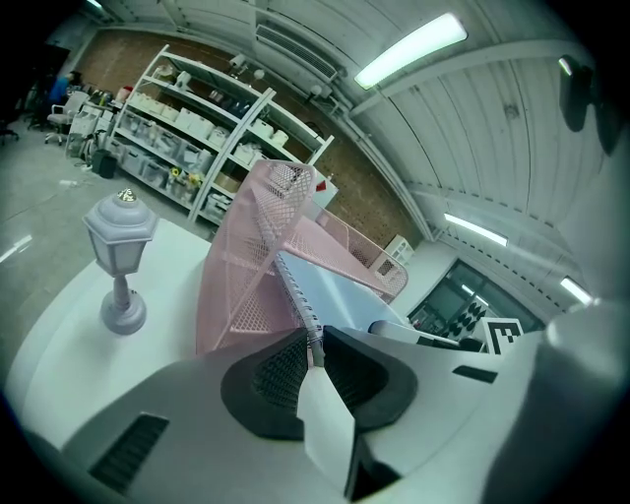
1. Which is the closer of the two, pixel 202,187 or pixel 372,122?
pixel 202,187
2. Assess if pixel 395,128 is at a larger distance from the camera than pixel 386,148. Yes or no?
no
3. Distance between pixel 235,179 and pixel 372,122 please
2.37 m
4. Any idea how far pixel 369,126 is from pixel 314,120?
0.97 m
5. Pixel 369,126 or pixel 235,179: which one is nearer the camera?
pixel 235,179
